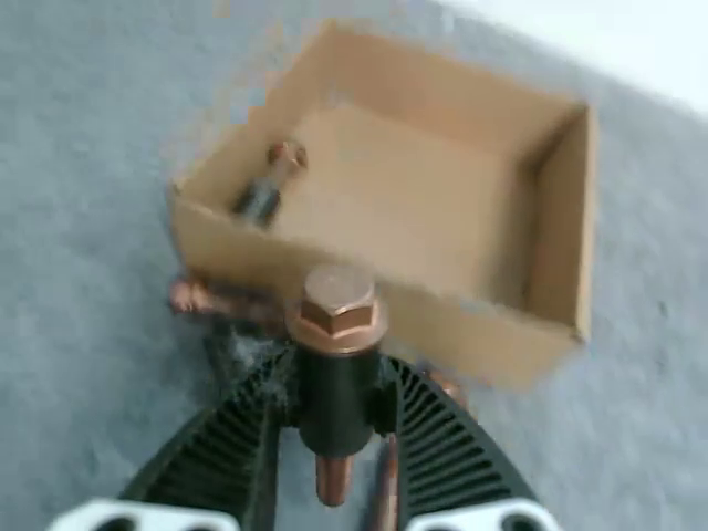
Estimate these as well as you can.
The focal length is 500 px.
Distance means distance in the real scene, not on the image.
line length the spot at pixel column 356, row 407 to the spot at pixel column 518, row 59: 34.9 centimeters
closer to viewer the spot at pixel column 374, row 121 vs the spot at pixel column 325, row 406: The spot at pixel column 325, row 406
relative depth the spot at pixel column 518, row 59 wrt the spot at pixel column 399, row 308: 20.0 centimeters
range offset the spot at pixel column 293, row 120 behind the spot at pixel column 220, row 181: 6.4 centimeters
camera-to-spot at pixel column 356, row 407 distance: 11.2 centimeters
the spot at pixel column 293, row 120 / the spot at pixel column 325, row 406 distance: 19.4 centimeters
